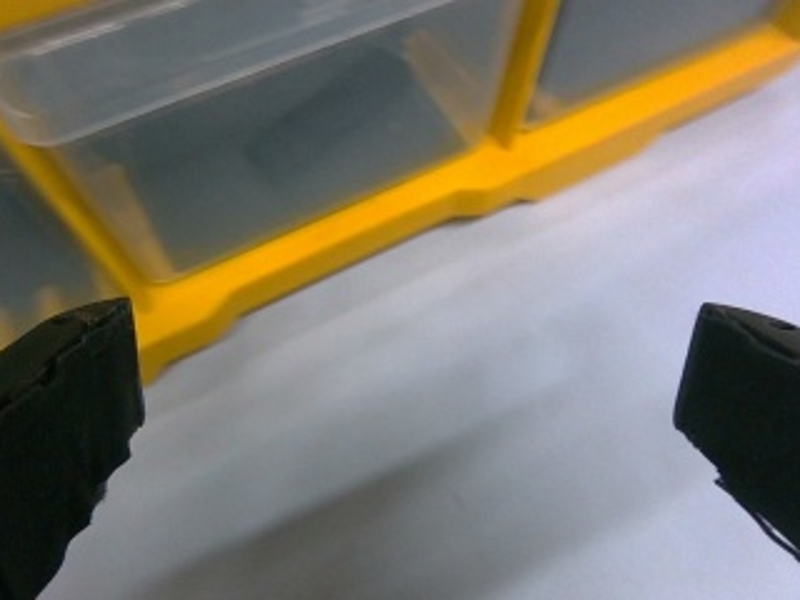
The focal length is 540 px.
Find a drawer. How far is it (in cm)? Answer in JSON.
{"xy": [226, 116], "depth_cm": 11.3}
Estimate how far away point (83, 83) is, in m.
0.086
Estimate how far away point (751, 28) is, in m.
0.188
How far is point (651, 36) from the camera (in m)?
0.163
